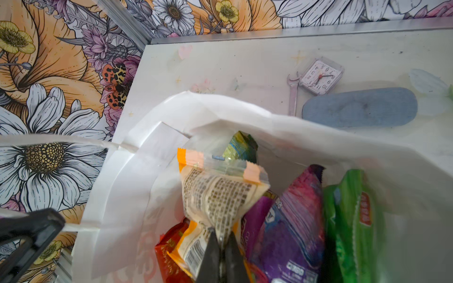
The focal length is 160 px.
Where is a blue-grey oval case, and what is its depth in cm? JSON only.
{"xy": [379, 107], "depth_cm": 25.8}
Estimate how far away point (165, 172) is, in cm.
16.3
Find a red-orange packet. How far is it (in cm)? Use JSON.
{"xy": [170, 269], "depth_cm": 14.1}
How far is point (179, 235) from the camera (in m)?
0.15
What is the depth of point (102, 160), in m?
0.57
